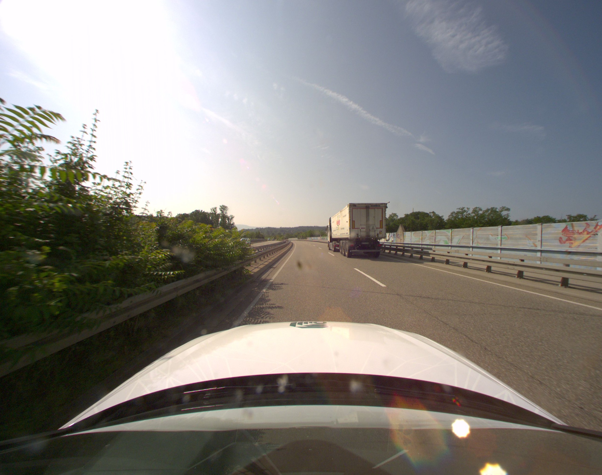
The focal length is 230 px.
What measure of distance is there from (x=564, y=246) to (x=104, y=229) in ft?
46.6

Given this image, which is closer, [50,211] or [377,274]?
[50,211]

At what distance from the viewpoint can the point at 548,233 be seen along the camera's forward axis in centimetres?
961

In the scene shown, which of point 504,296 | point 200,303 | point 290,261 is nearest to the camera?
point 200,303

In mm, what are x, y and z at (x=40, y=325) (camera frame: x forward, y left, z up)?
(1819, 2135, -717)

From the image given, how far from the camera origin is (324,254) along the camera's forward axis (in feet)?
66.8

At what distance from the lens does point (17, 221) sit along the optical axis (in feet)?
6.07

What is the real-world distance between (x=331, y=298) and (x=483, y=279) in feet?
19.5

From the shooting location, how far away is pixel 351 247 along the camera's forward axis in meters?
15.1

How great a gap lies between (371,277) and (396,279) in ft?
2.78

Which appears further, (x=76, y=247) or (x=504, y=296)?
(x=504, y=296)

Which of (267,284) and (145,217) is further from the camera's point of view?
(267,284)

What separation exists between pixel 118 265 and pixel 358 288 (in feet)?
18.6

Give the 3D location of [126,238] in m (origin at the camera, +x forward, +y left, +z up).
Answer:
(3.20, 2.54, -0.03)

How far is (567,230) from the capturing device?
29.2 feet

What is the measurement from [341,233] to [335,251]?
455 centimetres

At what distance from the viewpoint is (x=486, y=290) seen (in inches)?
244

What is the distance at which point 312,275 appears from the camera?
891cm

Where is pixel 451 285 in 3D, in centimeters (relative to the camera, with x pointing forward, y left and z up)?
(695, -451, -150)

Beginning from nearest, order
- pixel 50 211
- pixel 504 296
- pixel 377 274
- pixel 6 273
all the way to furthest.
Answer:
pixel 6 273
pixel 50 211
pixel 504 296
pixel 377 274

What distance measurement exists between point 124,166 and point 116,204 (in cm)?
55

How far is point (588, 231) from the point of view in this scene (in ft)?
27.1

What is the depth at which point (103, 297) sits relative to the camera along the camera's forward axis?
210 centimetres
